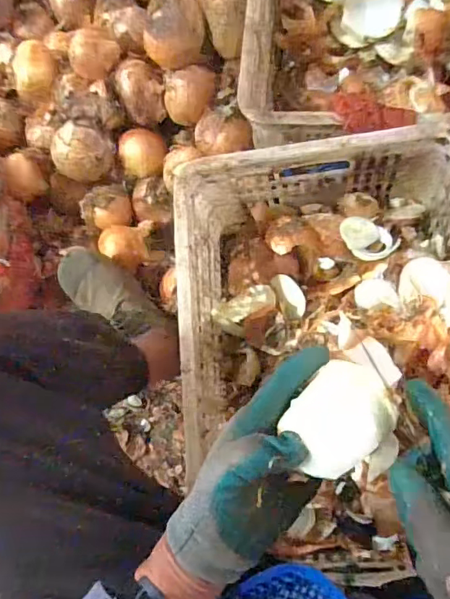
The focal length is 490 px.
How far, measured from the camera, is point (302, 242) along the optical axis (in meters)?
0.70

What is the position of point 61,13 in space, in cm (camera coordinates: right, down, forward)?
(-29.7, -51.9, 93.3)

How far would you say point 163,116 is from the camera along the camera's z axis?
0.84 meters

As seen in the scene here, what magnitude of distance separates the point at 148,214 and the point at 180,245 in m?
0.28

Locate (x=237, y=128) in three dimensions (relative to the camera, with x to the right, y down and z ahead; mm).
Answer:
(21, -270, 792)

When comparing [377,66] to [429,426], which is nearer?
[429,426]

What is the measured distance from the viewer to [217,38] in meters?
0.78

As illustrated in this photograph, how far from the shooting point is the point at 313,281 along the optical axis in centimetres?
71.3

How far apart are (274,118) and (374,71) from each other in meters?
0.26

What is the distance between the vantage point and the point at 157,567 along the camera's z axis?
360 mm

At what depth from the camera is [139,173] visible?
2.802 feet

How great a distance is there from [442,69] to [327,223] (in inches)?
11.69

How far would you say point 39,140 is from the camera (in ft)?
2.91

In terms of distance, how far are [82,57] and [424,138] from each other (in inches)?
21.89

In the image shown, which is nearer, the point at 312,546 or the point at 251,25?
the point at 312,546

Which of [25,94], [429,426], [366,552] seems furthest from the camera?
[25,94]

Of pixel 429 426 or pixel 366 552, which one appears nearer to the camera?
pixel 429 426

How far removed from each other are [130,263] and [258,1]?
42.2 centimetres

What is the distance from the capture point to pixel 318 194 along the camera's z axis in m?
0.71

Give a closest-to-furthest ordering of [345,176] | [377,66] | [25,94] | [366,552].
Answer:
[366,552] → [345,176] → [377,66] → [25,94]

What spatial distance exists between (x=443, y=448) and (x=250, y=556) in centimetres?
16.7

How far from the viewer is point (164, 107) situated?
2.734 ft

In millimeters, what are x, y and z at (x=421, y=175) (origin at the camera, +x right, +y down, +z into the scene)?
(266, -168, 664)
